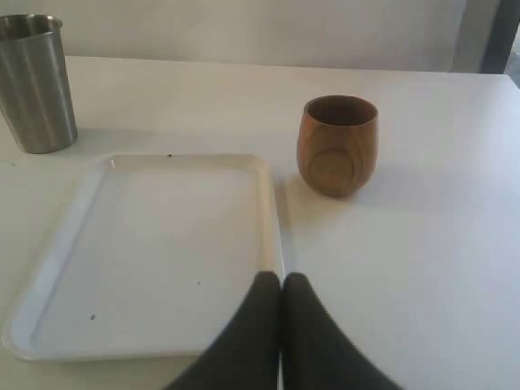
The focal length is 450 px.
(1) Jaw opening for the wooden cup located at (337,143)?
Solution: 7.6 centimetres.
